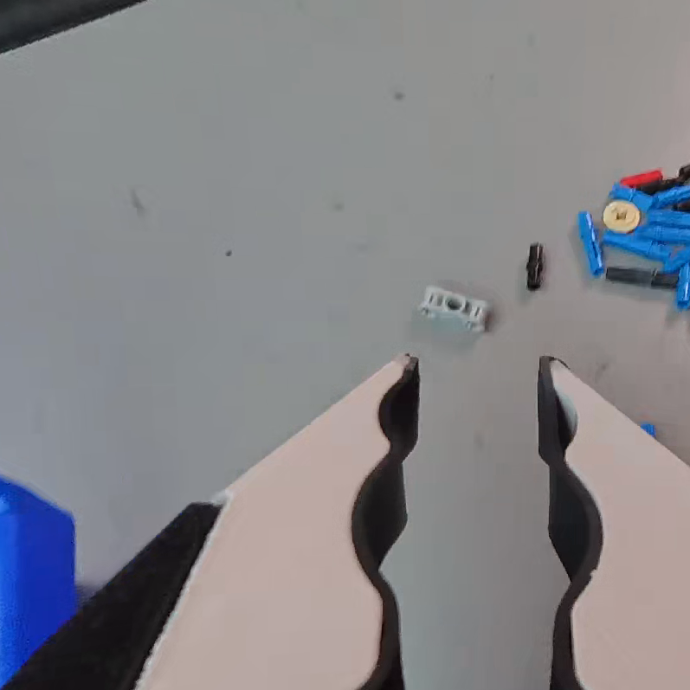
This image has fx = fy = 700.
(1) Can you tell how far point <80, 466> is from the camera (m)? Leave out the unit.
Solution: 0.236
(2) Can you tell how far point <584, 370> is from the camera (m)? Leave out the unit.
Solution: 0.218
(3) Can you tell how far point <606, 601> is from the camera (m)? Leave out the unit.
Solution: 0.073
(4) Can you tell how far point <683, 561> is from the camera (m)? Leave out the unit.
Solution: 0.077
